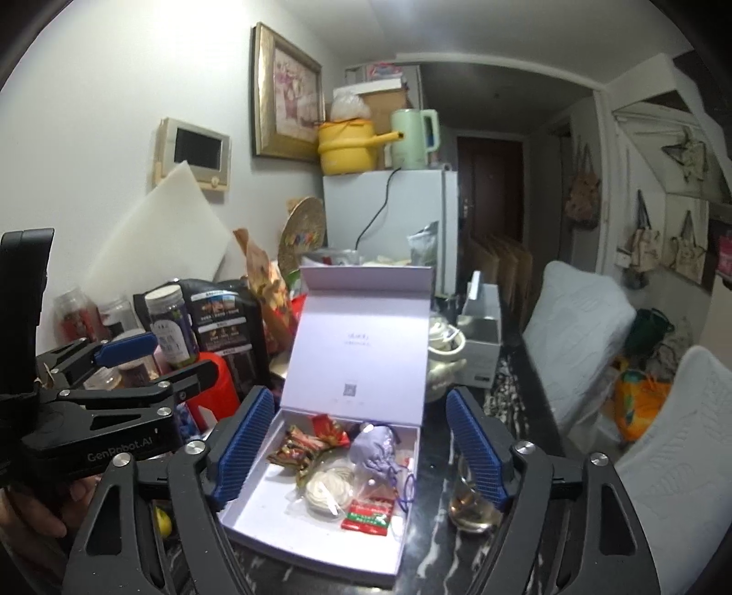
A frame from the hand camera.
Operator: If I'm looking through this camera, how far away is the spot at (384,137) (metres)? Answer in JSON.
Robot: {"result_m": 0.812}
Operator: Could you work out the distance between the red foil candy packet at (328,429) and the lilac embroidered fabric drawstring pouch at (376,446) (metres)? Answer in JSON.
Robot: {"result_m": 0.084}
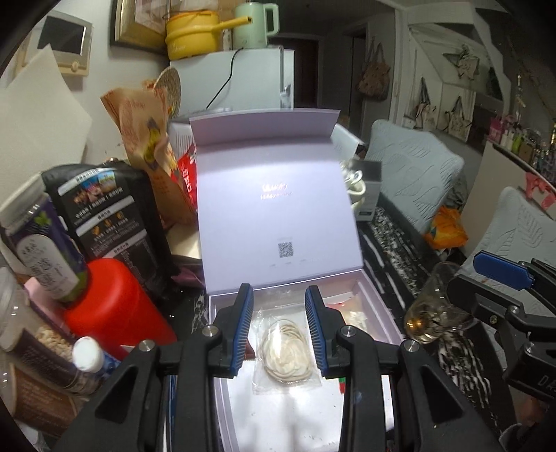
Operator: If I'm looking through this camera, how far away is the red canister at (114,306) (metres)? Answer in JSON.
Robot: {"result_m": 0.143}
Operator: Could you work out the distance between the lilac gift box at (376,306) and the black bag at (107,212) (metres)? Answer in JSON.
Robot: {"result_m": 0.368}
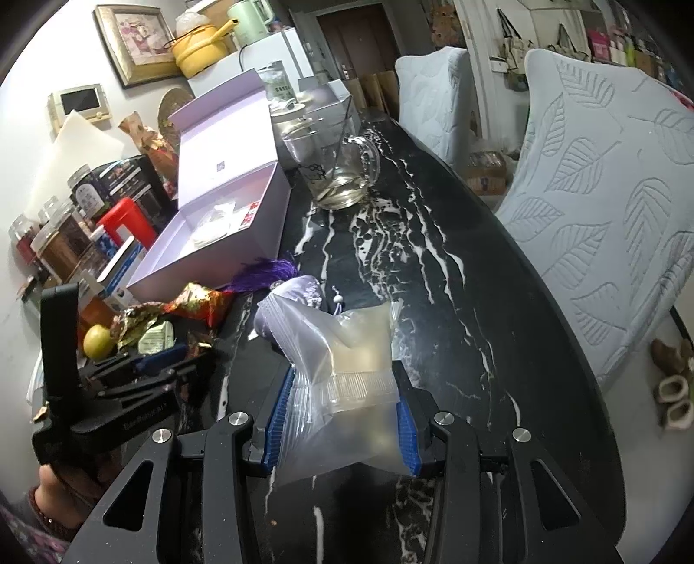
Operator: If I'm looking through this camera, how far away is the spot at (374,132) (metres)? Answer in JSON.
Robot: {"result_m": 0.570}
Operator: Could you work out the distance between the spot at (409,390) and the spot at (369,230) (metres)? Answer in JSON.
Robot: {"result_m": 0.215}
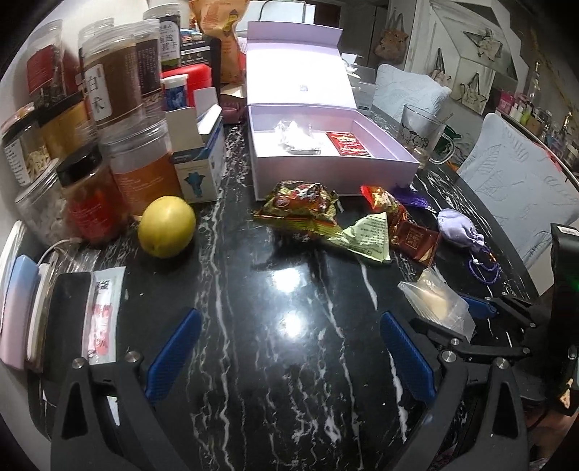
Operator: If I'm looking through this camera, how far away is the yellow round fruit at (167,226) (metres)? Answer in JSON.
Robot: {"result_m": 0.168}
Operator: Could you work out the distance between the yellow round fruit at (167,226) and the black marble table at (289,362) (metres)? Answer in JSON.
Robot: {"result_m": 0.148}
